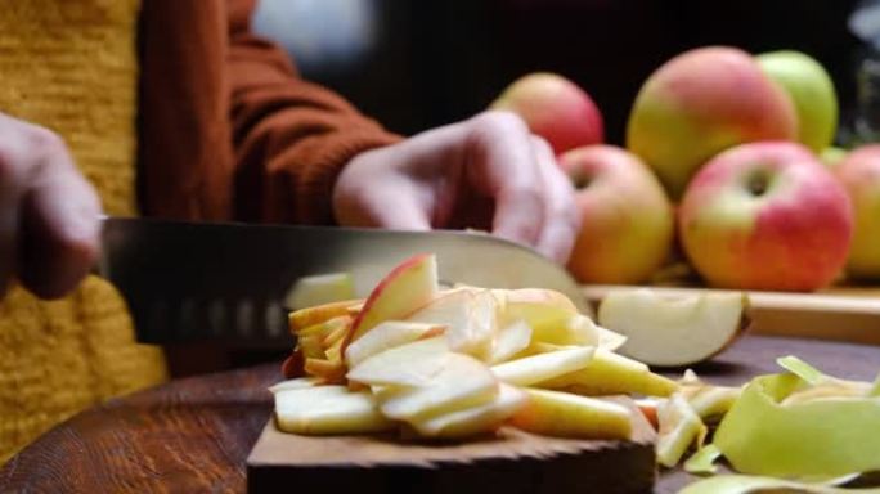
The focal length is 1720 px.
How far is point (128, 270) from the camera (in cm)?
64.4
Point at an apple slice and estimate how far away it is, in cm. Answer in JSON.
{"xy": [674, 324], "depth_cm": 66.7}
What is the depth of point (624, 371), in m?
0.54
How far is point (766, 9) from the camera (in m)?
1.12
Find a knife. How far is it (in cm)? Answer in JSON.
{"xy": [274, 260], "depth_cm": 66.3}
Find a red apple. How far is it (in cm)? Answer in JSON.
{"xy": [766, 219], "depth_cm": 81.0}
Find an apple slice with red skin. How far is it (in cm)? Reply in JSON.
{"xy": [396, 295], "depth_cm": 53.3}
